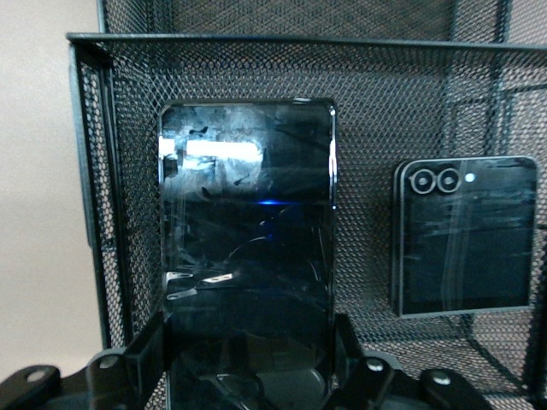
<question>i need the depth for the long slim black slab phone at pixel (248, 256)
Report lengths in millimetres.</question>
<answer>133</answer>
<question>Find the distance between the surface at (332, 297) and the camera. Report lengths in millimetres.</question>
<answer>135</answer>
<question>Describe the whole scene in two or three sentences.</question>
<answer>Two dark, glossy devices rest on black metal mesh, one long and upright and the other compact with two round camera lenses. Black gripper fingers reach in from the bottom corners around the longer device. A plain pale surface is visible along the left side.</answer>
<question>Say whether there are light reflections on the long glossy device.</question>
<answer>Yes, there are.</answer>
<question>Could you estimate how far the small square black flip phone at pixel (466, 235) is from the camera (millimetres)?</question>
<answer>165</answer>
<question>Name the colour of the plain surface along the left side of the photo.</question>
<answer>Beige</answer>
